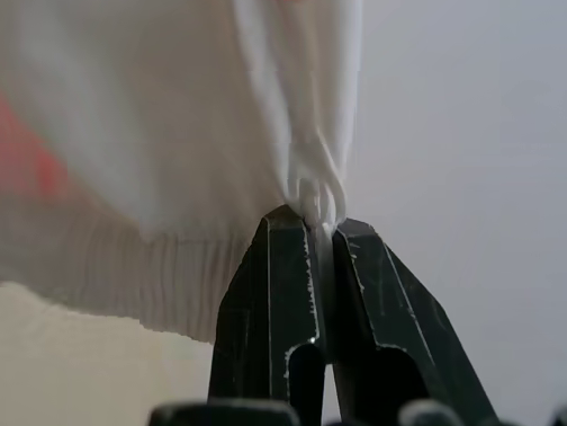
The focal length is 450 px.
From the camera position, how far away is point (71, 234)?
0.125m

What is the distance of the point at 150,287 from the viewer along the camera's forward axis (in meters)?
0.114

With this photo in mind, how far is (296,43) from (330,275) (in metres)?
0.041

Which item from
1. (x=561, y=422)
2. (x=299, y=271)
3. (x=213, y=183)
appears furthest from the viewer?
(x=213, y=183)

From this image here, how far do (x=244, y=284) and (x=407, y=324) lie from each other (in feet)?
0.081

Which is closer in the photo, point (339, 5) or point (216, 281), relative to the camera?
point (339, 5)

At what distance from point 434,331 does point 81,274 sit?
0.324 ft

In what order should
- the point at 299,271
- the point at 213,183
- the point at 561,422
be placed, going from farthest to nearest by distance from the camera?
the point at 213,183 > the point at 299,271 > the point at 561,422

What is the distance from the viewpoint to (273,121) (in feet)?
0.268

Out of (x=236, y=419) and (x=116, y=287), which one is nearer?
(x=236, y=419)

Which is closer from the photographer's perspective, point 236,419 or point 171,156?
point 236,419

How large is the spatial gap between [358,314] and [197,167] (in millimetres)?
51

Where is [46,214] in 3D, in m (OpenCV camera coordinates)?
(-0.069, 0.000, 0.129)

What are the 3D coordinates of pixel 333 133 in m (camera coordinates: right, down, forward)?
(0.009, -0.015, 0.082)

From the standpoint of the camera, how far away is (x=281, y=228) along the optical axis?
7.5cm

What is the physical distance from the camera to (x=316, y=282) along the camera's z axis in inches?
2.64

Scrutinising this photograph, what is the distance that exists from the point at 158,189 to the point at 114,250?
2.5 centimetres

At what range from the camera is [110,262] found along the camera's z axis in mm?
118

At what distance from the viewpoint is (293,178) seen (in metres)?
0.083

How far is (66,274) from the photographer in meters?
0.126

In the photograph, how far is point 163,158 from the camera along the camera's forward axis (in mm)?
101

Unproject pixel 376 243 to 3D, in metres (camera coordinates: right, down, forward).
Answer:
(0.016, 0.005, 0.075)

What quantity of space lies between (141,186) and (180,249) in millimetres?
18
